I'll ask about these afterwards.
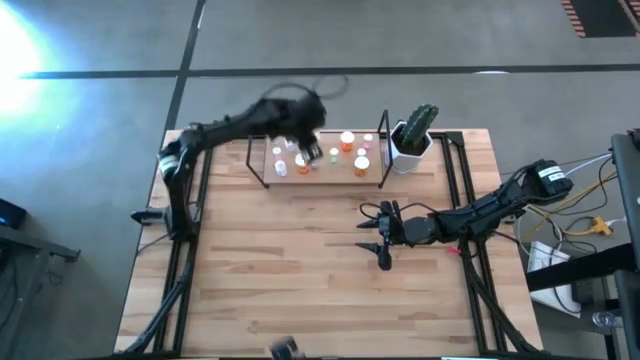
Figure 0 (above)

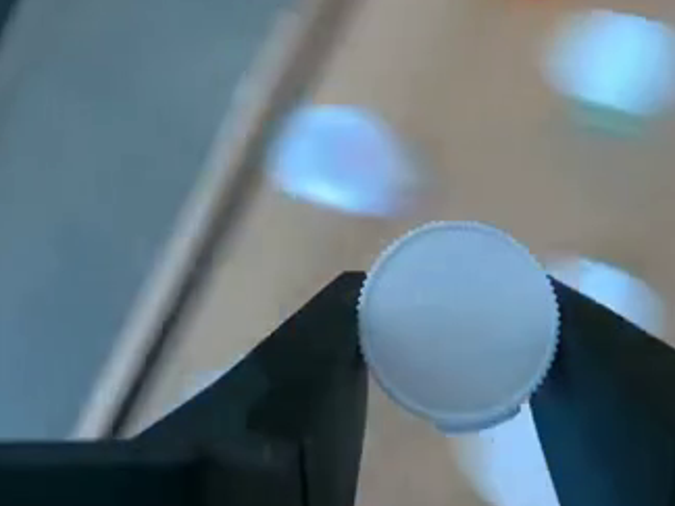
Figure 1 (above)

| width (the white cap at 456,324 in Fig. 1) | 26mm |
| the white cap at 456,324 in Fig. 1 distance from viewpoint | 87mm |
